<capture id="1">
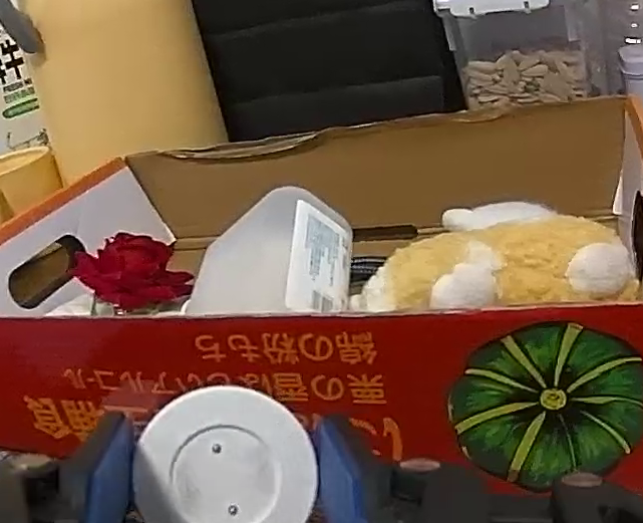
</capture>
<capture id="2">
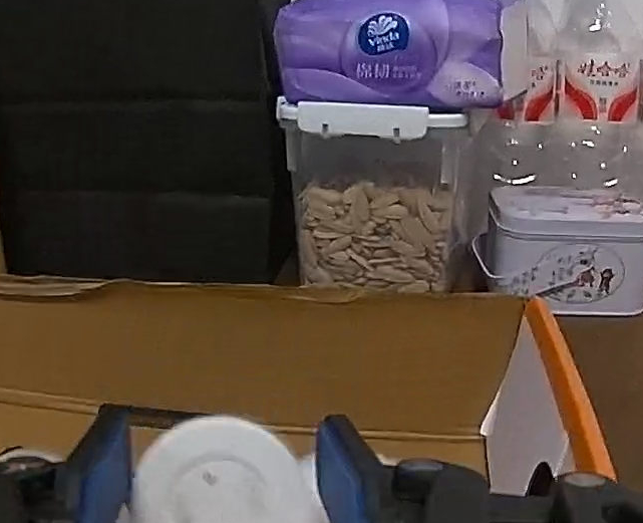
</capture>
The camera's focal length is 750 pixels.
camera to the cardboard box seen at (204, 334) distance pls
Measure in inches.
12.6 in
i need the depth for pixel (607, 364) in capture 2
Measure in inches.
15.5 in
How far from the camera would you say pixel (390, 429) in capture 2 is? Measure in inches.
12.8 in
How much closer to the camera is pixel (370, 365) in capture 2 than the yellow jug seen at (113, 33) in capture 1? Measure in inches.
7.5 in
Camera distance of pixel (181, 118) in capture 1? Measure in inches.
21.6 in
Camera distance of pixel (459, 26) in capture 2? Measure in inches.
15.4 in
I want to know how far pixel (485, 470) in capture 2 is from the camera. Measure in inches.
11.8 in
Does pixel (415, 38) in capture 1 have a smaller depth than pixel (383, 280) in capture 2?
no
